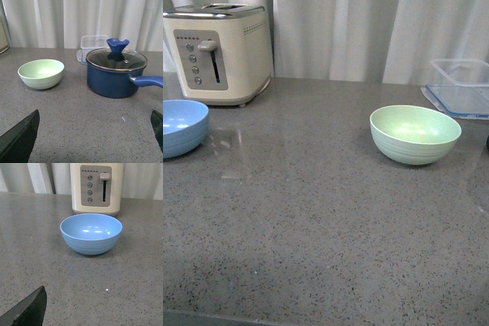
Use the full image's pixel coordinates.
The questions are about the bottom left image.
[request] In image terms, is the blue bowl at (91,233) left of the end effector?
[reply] Yes
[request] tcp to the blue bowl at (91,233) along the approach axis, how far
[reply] Approx. 34.9 cm
